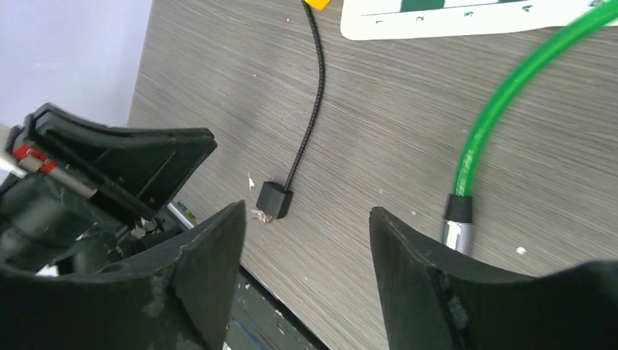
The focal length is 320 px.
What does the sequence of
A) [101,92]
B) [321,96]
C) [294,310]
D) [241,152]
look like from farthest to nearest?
[101,92]
[241,152]
[294,310]
[321,96]

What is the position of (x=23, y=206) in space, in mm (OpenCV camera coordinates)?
(-187, 20, 203)

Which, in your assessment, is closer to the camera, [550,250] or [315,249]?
[550,250]

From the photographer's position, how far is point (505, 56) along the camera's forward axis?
226 millimetres

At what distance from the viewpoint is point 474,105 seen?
0.239 metres

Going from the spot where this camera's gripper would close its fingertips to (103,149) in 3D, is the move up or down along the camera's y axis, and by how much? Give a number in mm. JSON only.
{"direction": "up", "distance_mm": 35}

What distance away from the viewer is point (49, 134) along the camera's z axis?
0.196 meters

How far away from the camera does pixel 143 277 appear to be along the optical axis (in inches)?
2.47

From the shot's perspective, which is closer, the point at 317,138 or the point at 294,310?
the point at 317,138

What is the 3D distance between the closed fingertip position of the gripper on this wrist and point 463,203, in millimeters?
142

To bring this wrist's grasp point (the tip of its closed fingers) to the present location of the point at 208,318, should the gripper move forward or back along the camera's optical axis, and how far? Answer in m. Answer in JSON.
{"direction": "back", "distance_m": 0.051}

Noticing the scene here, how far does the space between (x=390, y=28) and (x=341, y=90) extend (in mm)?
69

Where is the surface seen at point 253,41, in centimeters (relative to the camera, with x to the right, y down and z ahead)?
(-6.7, -15.8, 37.0)

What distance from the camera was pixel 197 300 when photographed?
0.290 ft

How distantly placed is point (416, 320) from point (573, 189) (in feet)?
0.642

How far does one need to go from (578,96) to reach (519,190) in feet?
0.231

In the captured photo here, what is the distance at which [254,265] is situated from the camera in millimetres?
387

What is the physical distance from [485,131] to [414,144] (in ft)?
0.187

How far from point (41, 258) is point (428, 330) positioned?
0.262m

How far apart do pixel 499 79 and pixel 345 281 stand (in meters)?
0.220

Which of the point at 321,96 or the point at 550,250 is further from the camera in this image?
the point at 321,96

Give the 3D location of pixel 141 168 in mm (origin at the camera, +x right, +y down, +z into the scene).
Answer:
(-127, -5, 235)

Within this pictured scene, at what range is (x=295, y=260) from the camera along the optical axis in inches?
13.75

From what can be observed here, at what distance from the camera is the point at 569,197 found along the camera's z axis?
8.23 inches

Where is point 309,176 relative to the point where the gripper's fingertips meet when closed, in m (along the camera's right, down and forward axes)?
(0.002, -0.016, 0.184)

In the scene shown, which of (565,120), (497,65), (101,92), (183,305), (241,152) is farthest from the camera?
(101,92)

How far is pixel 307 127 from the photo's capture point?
1.074ft
